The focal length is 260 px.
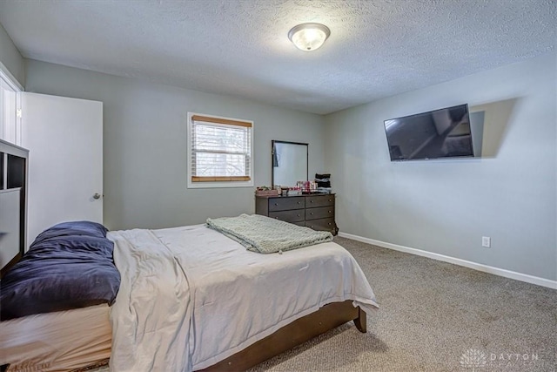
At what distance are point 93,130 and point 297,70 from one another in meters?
2.44

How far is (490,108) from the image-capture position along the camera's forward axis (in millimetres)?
3115

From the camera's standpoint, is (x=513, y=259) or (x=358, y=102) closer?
(x=513, y=259)

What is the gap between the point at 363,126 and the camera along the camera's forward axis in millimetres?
4605

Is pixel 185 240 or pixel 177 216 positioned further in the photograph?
pixel 177 216

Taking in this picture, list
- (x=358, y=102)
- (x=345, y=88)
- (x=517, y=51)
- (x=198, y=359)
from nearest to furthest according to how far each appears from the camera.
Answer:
(x=198, y=359) < (x=517, y=51) < (x=345, y=88) < (x=358, y=102)

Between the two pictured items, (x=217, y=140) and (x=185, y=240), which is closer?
(x=185, y=240)

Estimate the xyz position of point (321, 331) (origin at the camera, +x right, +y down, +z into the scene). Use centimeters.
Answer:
(30, 100, 179)

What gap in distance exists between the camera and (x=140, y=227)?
11.4ft

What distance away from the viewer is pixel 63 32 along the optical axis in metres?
2.31

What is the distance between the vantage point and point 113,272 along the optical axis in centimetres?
139

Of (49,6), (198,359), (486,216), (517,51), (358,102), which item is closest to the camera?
(198,359)

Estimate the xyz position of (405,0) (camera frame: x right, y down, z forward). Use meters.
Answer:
(0.92, -1.35, 1.90)

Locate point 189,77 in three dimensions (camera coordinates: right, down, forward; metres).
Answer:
(-1.13, -1.38, 3.31)

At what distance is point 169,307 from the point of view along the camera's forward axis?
1260 mm

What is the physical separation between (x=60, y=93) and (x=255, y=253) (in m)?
3.02

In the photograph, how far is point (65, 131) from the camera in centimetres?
282

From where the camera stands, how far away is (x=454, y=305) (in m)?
2.34

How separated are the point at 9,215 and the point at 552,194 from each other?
4538mm

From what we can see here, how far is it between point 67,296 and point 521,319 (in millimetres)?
3118

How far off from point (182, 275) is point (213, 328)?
0.33m

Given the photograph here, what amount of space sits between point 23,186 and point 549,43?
4643 millimetres

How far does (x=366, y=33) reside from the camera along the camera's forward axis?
7.61ft
